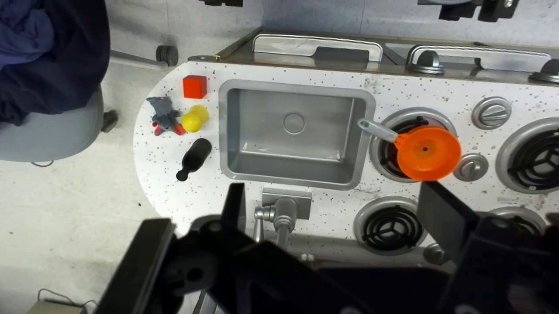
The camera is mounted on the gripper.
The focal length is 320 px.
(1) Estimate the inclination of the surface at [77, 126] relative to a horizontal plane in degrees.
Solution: 24
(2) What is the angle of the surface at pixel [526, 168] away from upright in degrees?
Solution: 86
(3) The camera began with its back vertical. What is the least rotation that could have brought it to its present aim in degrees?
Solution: 63
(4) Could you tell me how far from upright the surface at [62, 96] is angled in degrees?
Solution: 75
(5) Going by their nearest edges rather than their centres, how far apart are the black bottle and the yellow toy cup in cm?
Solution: 2.8
